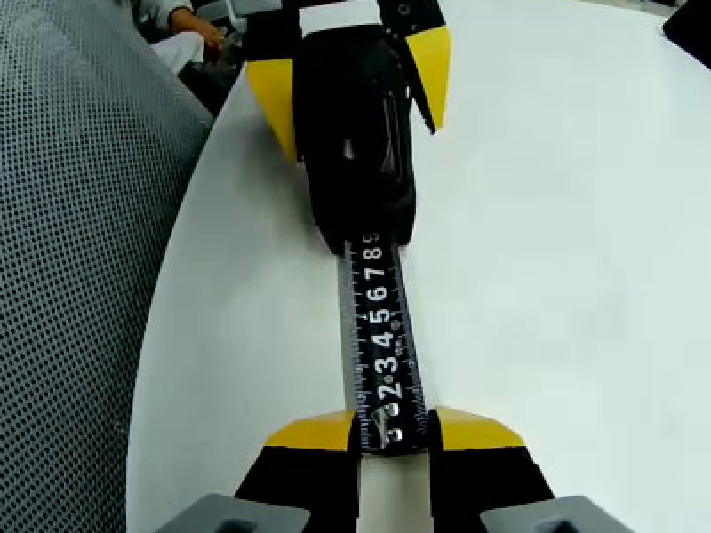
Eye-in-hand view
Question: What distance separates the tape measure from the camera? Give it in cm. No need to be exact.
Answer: 13 centimeters

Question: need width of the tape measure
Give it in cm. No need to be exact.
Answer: 2 centimeters

